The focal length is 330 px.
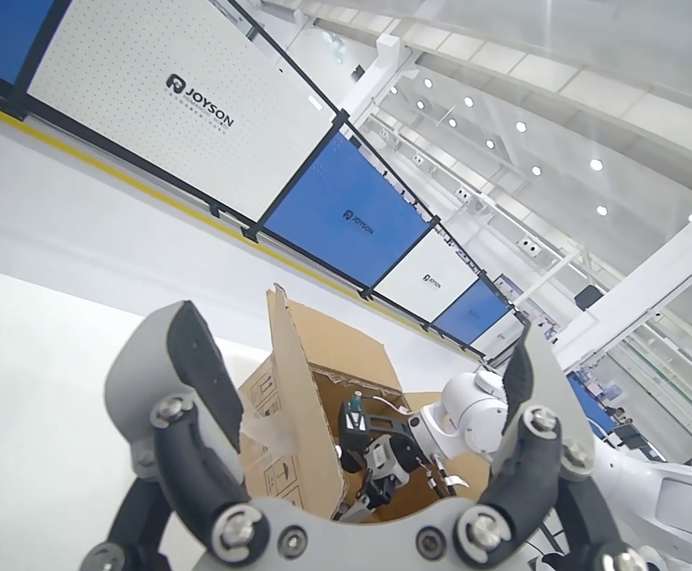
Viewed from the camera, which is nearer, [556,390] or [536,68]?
[556,390]

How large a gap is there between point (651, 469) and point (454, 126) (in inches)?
310.66

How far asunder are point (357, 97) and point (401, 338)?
487.8 centimetres

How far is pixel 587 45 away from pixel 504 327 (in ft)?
14.74

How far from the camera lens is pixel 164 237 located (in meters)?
1.89

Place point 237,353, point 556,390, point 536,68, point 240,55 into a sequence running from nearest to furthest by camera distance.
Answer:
point 556,390 → point 237,353 → point 240,55 → point 536,68

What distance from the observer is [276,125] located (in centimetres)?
231.0

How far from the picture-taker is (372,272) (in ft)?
11.52

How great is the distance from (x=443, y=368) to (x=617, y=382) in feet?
14.53

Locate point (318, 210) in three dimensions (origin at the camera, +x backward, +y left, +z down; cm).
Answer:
(-282.3, 22.1, -62.9)

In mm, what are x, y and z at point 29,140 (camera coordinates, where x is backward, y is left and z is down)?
(-1663, 1590, -731)

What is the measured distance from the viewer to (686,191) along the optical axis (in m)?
4.84

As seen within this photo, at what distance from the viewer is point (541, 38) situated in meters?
5.14

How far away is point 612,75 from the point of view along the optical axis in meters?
4.79

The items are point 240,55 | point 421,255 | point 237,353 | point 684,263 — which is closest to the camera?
point 237,353

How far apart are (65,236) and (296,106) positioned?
1.57 metres

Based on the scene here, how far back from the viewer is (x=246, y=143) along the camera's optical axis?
7.569 feet

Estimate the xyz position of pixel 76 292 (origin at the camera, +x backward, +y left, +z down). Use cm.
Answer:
(-124.3, 101.8, 2.3)

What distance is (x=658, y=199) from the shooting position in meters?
5.24

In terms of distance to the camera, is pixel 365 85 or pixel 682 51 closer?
pixel 682 51

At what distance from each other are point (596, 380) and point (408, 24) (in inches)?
302.16

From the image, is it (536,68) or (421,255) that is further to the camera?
(536,68)

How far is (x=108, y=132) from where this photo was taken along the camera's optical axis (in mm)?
1977
